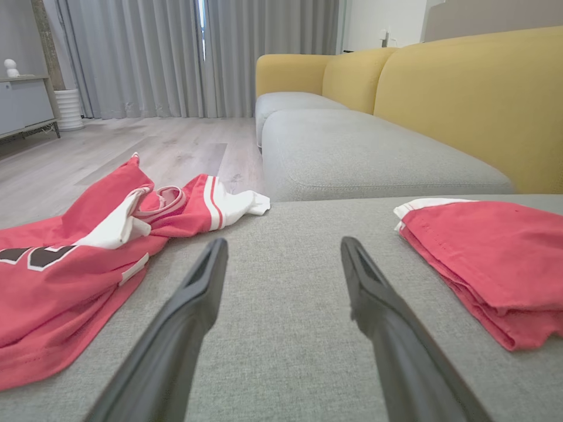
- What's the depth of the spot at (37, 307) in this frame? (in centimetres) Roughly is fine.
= 19
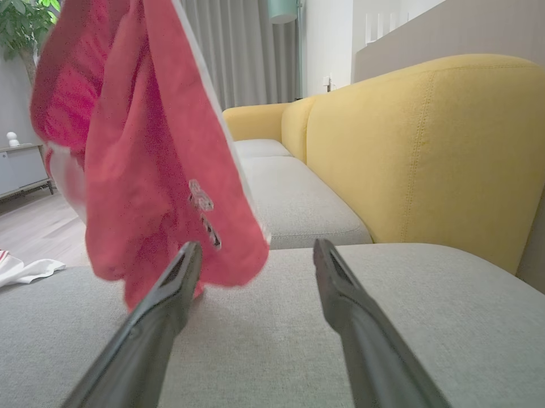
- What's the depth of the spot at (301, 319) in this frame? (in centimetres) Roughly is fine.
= 29
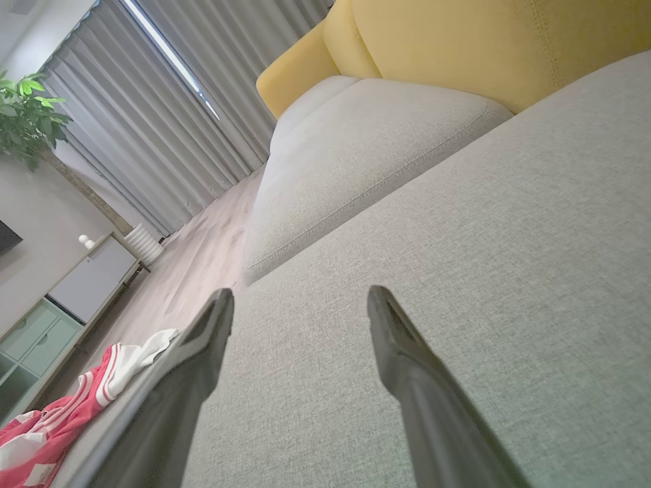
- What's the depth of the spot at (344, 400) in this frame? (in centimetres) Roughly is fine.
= 21
